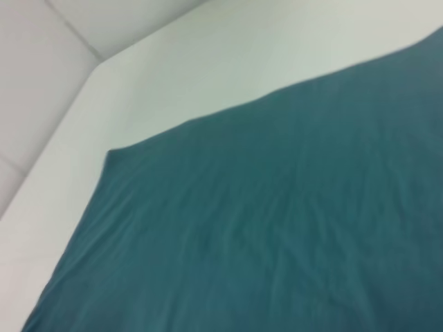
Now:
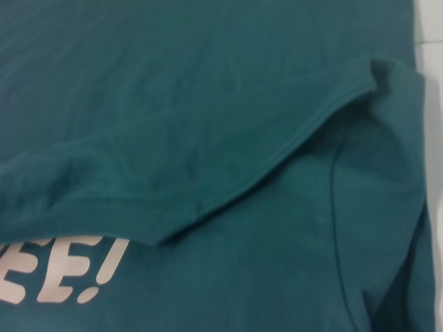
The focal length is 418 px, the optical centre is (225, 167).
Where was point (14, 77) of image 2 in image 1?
[138, 226]
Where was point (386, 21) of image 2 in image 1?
out of view
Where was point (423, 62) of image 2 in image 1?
out of view
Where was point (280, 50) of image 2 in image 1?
[355, 181]
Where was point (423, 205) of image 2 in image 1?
out of view
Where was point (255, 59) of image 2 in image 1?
[334, 191]
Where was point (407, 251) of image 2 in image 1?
out of view
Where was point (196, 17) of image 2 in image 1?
[277, 157]
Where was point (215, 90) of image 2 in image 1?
[304, 223]
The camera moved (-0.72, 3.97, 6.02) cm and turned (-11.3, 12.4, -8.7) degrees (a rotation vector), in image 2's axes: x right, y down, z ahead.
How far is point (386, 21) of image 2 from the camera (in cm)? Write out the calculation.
In image 1: out of view, so can't triangulate
Depth ≈ 30.9 cm
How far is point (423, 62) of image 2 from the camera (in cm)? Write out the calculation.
In image 1: out of view, so can't triangulate
Depth ≈ 27.9 cm
